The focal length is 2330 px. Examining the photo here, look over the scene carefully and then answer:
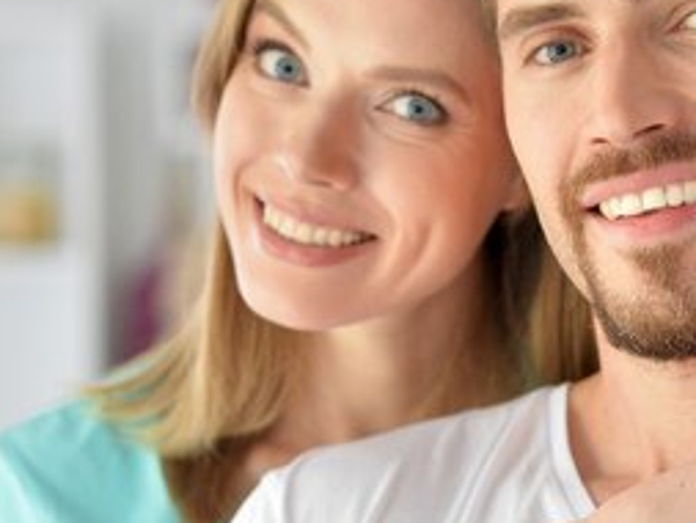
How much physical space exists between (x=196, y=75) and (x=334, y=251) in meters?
0.30

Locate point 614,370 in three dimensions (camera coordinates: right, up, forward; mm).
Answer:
(199, -81, 1728)

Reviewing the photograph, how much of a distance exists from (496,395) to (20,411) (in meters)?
3.23

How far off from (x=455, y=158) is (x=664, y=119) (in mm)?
397

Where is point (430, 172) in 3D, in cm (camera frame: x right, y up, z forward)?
(7, 7, 196)

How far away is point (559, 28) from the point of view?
5.42ft

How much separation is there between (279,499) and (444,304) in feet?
1.48

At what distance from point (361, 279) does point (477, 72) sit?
0.66 ft

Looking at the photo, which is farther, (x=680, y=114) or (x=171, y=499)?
(x=171, y=499)

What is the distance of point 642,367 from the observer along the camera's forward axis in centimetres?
169

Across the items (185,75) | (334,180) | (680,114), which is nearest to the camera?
(680,114)

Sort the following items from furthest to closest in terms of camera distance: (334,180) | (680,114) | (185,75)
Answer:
(185,75), (334,180), (680,114)

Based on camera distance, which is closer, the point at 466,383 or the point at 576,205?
the point at 576,205

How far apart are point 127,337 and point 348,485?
356 cm

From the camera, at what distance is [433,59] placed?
1.93 metres

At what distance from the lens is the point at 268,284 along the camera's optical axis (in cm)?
198

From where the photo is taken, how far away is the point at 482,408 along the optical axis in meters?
2.00

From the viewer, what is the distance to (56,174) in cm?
520

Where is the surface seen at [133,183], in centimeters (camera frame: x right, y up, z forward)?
(-48, 17, 527)

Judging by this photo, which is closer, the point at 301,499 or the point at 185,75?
the point at 301,499

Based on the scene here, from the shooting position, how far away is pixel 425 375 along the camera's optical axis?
215cm

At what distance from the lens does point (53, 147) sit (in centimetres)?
523

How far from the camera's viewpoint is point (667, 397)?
170 centimetres
